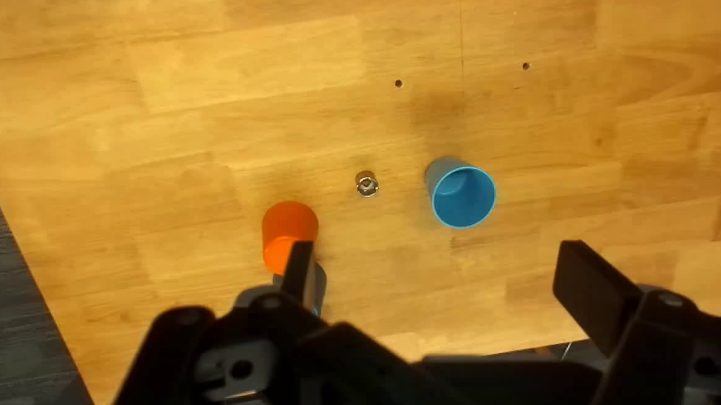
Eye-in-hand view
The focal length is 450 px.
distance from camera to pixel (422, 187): 60 centimetres
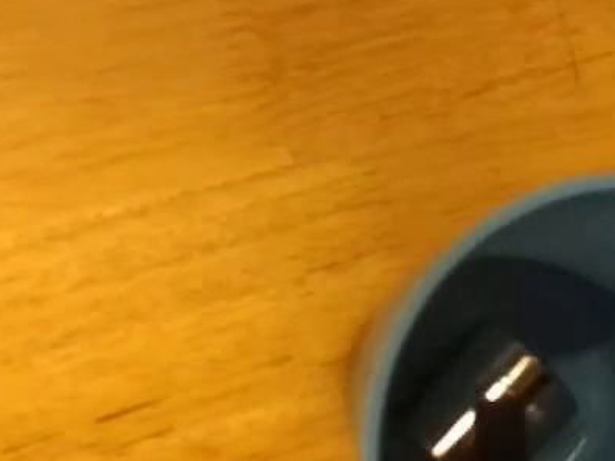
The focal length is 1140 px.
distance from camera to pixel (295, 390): 23 centimetres
